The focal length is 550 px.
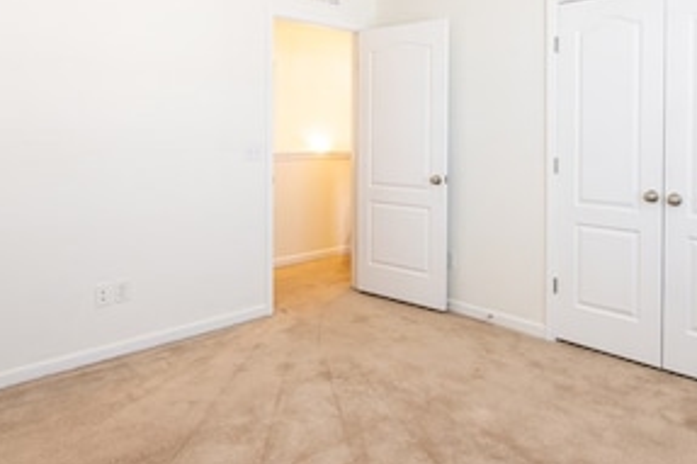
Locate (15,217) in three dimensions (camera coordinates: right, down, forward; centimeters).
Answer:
(-165, -12, 291)

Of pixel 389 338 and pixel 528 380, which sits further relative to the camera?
pixel 389 338

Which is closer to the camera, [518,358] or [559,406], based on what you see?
[559,406]

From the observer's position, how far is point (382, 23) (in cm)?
415

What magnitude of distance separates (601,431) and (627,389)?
0.47m

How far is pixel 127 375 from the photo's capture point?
309 cm

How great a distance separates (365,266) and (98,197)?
6.68 ft

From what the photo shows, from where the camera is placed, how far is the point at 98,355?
326cm

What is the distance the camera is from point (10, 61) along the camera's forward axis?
9.02ft

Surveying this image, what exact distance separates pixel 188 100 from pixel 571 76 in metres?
2.35

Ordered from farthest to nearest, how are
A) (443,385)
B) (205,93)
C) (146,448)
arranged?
1. (205,93)
2. (443,385)
3. (146,448)

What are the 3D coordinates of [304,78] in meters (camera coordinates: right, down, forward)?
(-0.45, -1.69, 5.70)

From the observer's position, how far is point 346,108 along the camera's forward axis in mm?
5949

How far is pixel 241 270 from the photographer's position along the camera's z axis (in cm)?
379

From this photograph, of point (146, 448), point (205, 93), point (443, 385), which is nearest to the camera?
point (146, 448)

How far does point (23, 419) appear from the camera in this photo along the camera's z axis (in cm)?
268

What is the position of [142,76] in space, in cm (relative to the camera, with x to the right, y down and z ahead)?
(-119, -94, 317)

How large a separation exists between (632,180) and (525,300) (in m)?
1.04

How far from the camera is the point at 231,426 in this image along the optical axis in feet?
8.39

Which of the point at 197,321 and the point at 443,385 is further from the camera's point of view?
the point at 197,321

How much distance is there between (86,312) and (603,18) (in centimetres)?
333

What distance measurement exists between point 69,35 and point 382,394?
8.08ft

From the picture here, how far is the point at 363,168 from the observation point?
14.1ft
